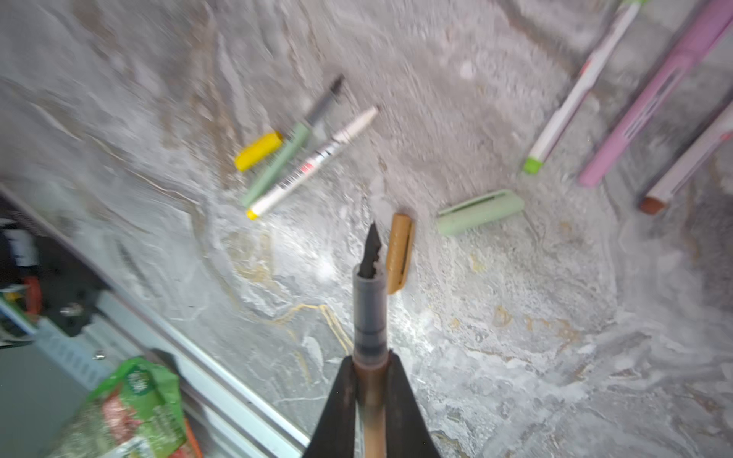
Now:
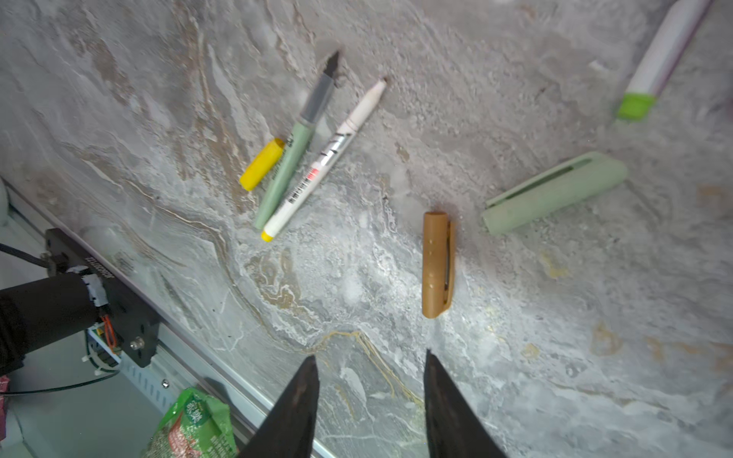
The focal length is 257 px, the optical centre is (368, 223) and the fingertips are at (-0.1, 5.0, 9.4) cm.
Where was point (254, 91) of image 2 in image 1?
[260, 86]
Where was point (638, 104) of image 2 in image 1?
[534, 164]
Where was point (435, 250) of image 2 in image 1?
[398, 243]
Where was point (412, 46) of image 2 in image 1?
[401, 88]
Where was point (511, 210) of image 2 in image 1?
[454, 220]
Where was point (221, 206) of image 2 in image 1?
[205, 180]
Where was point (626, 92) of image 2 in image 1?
[528, 155]
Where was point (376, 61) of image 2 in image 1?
[372, 91]
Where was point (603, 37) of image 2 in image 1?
[520, 118]
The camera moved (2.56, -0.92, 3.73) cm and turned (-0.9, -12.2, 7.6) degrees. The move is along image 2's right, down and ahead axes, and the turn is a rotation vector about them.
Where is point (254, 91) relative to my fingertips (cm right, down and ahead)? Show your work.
In image 1: (260, 86)
Lens distortion: small
Without the rotation = (260, 86) rotated by (0.9, 12.2, -7.6) degrees = (303, 102)
Disparity in x = 303 - 254 = 49 px
Pixels from centre = 303 - 368 = -65 px
Depth = (focal length * move right - pixels from centre * move ahead) / disparity = (257 * 2.56 - (-65) * 3.73) / 49 = (657.92 - (-242.45)) / 49 = 900.37 / 49 = 18.4 cm
Right of the camera: about -8.2 cm
Down from the camera: about -8.8 cm
Offset = (right, down, depth) - fingertips = (-8.2, -8.8, 18.4) - (-0.1, 5.0, 9.4) = (-8.1, -13.8, 9.0) cm
Between the fingers? no
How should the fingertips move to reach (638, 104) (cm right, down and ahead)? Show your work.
In image 1: (534, 164)
Lens distortion: small
Without the rotation = (534, 164) rotated by (0.9, 12.2, -7.6) degrees = (614, 119)
Disparity in x = 614 - 638 = -24 px
Pixels from centre = 614 - 368 = 246 px
Depth = (focal length * move right - pixels from centre * move ahead) / disparity = (257 * 2.56 - 246 * 3.73) / (-24) = (657.92 - 917.58) / (-24) = -259.66 / (-24) = 10.8 cm
Right of the camera: about 11.4 cm
Down from the camera: about -4.7 cm
Offset = (right, down, depth) - fingertips = (11.4, -4.7, 10.8) - (-0.1, 5.0, 9.4) = (11.5, -9.7, 1.4) cm
Between the fingers? no
